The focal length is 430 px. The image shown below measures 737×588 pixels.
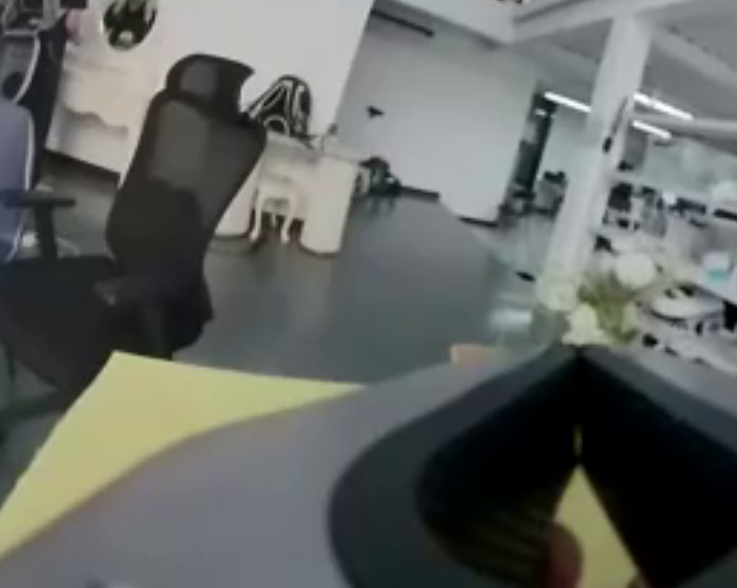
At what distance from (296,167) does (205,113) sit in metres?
1.940

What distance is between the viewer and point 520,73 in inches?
208.98

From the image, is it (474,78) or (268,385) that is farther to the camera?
(474,78)

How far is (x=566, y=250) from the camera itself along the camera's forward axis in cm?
297.6

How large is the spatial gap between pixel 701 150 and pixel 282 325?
2.485 metres

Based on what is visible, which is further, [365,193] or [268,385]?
[365,193]

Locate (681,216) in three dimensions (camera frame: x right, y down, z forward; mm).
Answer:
(1889, -374, 2191)

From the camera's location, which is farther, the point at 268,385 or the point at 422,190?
the point at 422,190

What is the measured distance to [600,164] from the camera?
2.640 meters

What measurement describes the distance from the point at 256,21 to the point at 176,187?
215.1 cm

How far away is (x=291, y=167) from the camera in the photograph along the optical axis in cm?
319.9

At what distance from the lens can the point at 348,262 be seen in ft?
10.756

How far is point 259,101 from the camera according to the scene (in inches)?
116.49

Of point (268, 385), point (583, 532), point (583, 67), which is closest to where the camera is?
point (583, 532)

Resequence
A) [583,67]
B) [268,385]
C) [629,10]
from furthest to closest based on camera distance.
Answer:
[583,67]
[629,10]
[268,385]

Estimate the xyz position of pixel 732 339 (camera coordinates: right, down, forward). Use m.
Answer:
(1.940, 0.424, 1.932)

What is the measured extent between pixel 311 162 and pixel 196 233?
6.711 feet

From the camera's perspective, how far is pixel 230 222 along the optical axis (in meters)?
3.160

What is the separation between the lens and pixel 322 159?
10.113 ft

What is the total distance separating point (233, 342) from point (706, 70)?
4.329 metres

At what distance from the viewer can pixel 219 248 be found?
2.927 meters

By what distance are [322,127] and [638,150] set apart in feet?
7.747

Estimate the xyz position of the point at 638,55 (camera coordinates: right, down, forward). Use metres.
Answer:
(1.876, -1.683, 2.373)
